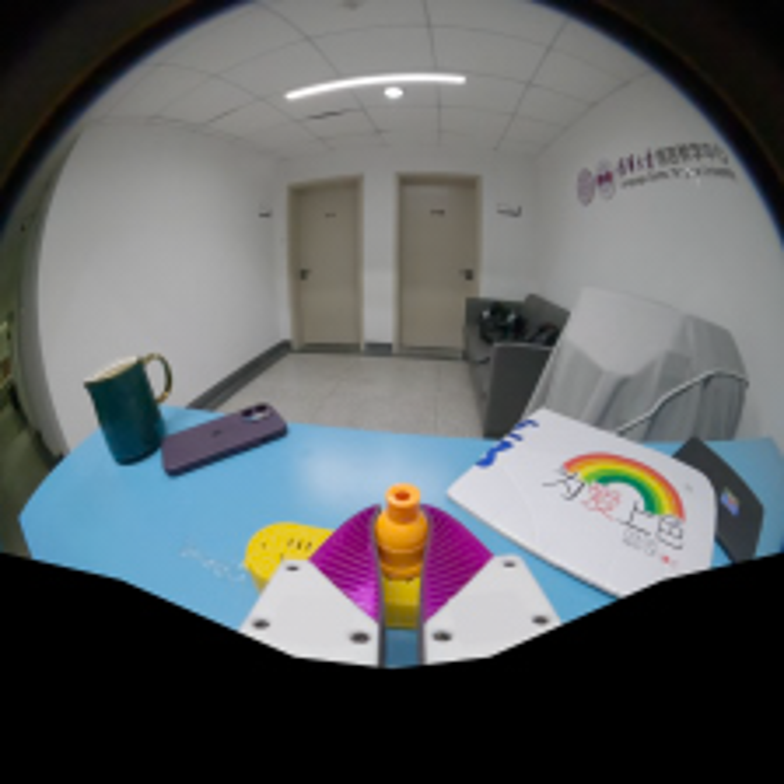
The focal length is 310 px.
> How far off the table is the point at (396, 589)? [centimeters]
3.4 cm
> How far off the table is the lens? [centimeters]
20.1 cm
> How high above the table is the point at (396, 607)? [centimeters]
2.9 cm
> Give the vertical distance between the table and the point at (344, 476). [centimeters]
0.0 cm
